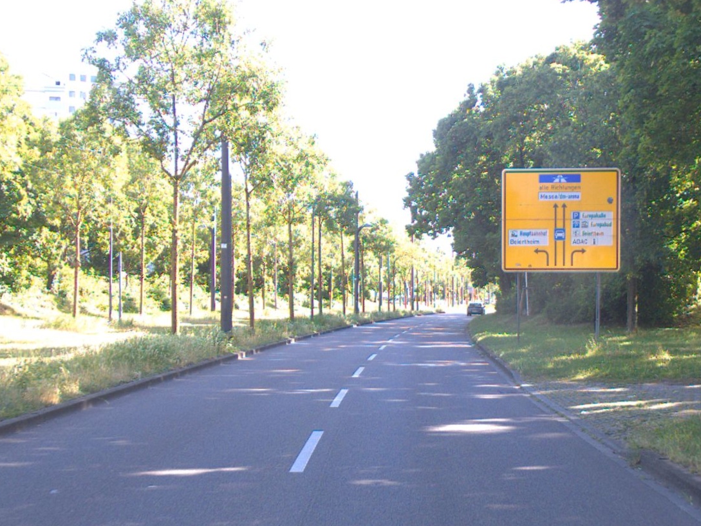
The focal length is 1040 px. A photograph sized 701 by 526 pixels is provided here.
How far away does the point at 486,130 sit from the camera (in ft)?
170

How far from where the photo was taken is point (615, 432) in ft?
40.0

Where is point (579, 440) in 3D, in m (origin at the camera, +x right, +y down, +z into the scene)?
(2.63, 1.94, 11.75)

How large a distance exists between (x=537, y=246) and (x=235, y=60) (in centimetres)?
1170

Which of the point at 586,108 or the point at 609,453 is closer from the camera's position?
the point at 609,453

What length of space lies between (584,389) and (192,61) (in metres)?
11.5

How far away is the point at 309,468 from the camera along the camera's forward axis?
964cm

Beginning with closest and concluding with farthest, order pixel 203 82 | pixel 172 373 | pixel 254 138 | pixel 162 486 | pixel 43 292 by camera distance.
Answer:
1. pixel 162 486
2. pixel 172 373
3. pixel 203 82
4. pixel 254 138
5. pixel 43 292

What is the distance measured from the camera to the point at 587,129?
38439 mm

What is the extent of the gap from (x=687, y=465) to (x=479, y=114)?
162 feet

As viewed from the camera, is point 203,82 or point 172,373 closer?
point 172,373

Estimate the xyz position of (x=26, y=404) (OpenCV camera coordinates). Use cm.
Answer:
(-398, 167, 1301)

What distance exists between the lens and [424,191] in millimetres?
70175

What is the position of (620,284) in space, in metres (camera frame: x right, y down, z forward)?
(10.32, 0.77, 39.15)

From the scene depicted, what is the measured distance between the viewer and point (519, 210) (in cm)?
3130

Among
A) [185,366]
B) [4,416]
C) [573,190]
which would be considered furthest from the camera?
[573,190]

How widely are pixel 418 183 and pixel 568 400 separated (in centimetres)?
5165

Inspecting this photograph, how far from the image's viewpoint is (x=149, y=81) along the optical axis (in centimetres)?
2358

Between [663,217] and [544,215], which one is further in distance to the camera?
[663,217]

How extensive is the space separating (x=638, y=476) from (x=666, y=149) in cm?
1718

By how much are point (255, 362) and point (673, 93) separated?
11.3 meters

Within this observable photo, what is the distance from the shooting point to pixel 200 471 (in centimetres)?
937

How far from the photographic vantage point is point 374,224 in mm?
74940
